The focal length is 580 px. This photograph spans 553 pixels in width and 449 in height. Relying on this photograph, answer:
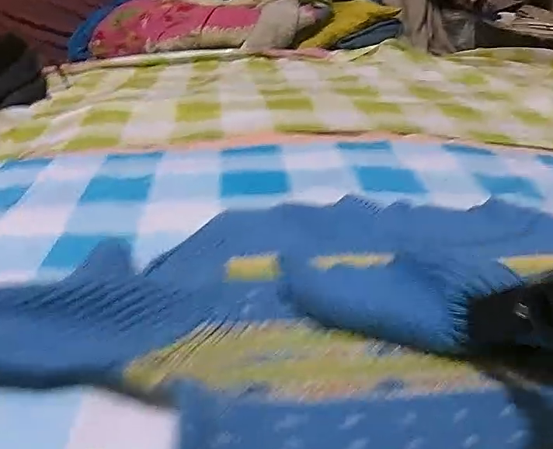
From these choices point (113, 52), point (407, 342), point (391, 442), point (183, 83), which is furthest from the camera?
point (113, 52)

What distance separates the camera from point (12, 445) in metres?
0.195

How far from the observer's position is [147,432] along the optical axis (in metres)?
0.208

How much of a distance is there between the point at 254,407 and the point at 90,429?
0.065 m

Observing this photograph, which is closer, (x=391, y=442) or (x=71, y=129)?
(x=391, y=442)

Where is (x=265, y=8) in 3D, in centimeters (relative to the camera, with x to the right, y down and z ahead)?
(-2.8, -67.6, 171.3)

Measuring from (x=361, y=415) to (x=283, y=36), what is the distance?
1.591m

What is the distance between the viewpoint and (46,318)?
0.263 m

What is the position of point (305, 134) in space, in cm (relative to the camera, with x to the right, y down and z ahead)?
(3.0, -9.4, 60.0)

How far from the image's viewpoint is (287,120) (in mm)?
646

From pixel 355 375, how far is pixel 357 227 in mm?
151

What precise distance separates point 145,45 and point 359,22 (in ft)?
2.160

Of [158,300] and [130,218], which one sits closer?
[158,300]

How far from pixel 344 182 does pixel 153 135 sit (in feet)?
0.792

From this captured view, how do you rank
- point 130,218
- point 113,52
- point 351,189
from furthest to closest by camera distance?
point 113,52, point 351,189, point 130,218

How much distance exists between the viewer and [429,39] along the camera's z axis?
201.6cm

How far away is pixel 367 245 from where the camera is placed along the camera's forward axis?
344 millimetres

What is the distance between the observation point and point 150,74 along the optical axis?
39.16 inches

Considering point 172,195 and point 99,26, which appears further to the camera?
point 99,26

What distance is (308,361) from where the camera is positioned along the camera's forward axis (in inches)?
9.32

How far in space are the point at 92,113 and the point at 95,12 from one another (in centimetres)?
141.3

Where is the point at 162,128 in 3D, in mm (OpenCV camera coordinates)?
(-125, -110, 636)

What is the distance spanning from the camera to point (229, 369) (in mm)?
228
